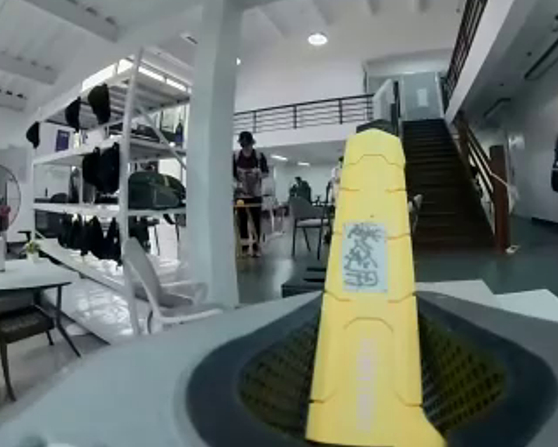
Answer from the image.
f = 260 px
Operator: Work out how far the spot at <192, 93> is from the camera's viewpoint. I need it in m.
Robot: 1.75 m.
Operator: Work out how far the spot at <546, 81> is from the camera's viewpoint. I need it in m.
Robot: 2.15 m.
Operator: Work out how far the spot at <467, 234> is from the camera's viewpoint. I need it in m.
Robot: 2.93 m.
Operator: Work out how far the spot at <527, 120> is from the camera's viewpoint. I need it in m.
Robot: 3.00 m.
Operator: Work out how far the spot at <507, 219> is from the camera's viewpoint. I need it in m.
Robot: 2.31 m.
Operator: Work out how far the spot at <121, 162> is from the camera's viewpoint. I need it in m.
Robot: 1.45 m.
